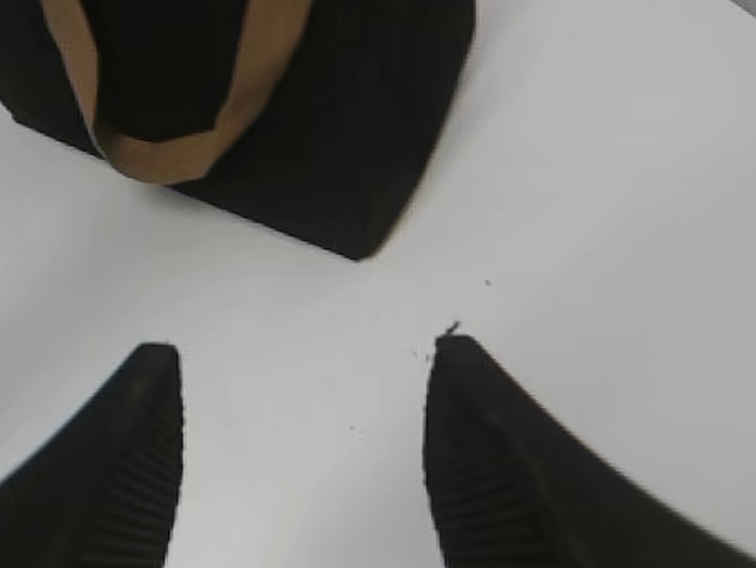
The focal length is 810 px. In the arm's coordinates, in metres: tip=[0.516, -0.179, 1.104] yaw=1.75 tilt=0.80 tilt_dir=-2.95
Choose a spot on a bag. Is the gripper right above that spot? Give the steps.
Bag: at (262, 34)
Spot straight below the gripper: (309, 516)
Gap right in the image ≈ -0.017 m
Gap up in the image ≈ 0.202 m
Image right, in the arm's axes = (cos(yaw), sin(yaw)) = (cos(1.75), sin(1.75)) = (-0.178, 0.984)
Image up, in the arm's axes = (-sin(yaw), cos(yaw)) = (-0.984, -0.178)
Move = gap right × image right + gap up × image up = -0.017 × (-0.178, 0.984) + 0.202 × (-0.984, -0.178) = (-0.196, -0.053) m
Goal = tip + move = (0.516, -0.179) + (-0.196, -0.053) = (0.320, -0.232) m
Length of the move = √((-0.196)² + (-0.053)²) = 0.203 m
Lined up (within 0.02 m)? 0.203 ≥ 0.02, so no
